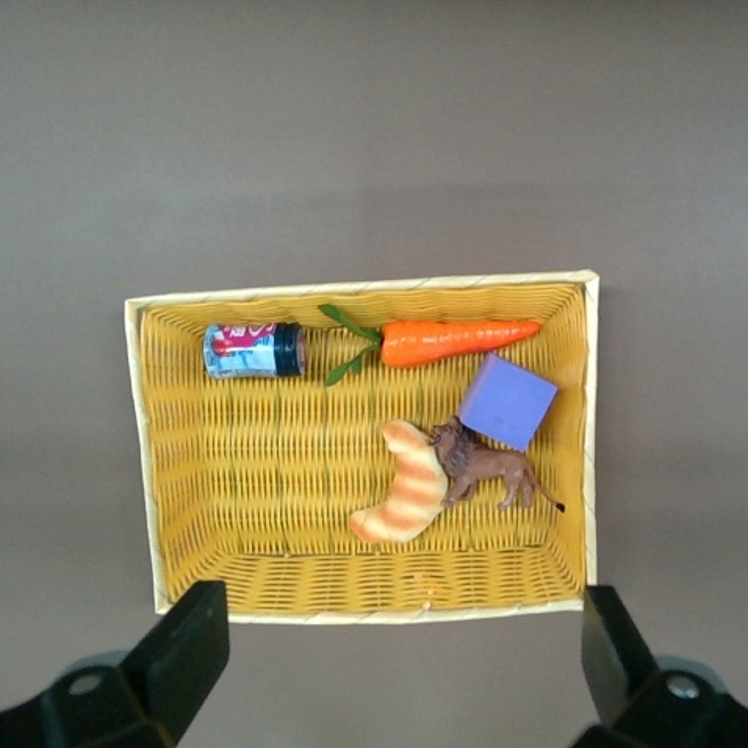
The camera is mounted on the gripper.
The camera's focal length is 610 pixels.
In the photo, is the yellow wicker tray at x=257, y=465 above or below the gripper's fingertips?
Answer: Above
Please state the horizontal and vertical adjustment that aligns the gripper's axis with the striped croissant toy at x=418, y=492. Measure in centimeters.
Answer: Left: 1.5 cm, down: 8.5 cm
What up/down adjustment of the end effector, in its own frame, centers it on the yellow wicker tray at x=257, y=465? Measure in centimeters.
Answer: Down: 7.0 cm
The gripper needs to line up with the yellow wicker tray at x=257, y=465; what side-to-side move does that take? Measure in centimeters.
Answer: Left: 16.9 cm
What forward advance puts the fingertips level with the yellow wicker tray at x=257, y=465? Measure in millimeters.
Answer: About 404 mm
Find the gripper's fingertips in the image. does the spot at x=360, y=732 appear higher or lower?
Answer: Lower
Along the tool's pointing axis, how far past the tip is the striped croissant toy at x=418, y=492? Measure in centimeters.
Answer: About 37.0 cm
